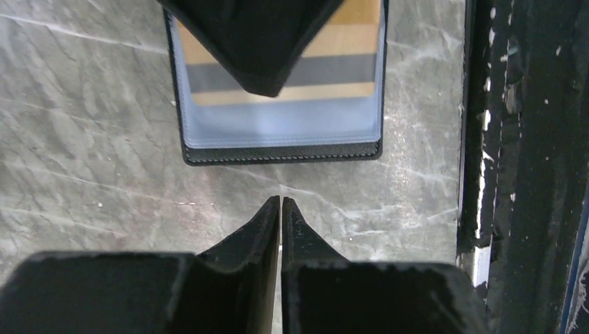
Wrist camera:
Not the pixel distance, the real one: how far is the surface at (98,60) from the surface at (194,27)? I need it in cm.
9.6 centimeters.
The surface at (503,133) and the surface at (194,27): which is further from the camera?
The surface at (503,133).
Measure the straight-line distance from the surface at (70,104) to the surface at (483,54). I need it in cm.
21.0 centimeters.
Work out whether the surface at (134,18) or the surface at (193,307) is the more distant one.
The surface at (134,18).
